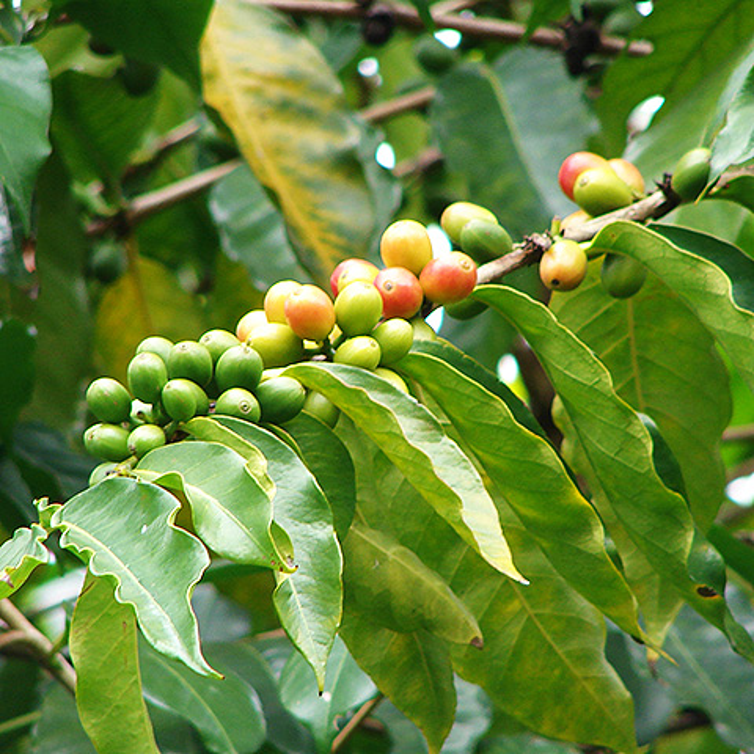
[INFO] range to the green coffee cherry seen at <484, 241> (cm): 39
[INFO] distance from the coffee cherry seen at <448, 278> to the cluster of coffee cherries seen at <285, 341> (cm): 5
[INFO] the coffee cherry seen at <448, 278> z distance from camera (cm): 37
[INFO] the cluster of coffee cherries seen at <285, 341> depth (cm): 36
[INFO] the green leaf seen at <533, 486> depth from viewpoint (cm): 35
